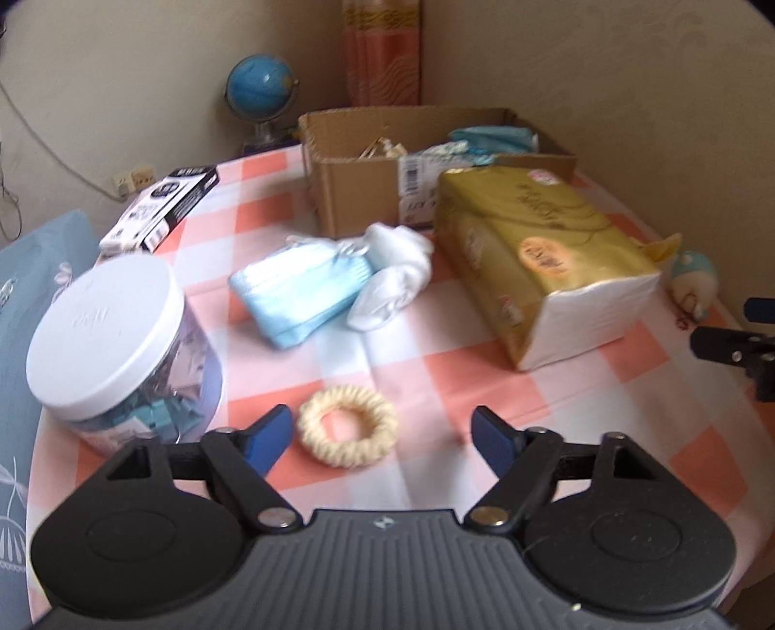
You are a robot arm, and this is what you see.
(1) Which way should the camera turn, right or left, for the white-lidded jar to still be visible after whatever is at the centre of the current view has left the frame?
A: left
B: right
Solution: A
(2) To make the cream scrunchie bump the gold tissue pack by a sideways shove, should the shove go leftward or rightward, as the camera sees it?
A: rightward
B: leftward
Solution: A
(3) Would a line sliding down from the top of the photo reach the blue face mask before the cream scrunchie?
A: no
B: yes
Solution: B
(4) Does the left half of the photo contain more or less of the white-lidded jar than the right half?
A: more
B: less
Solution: A
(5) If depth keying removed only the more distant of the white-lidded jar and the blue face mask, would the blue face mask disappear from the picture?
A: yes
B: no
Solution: A
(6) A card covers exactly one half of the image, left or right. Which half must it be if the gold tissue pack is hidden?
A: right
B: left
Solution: A
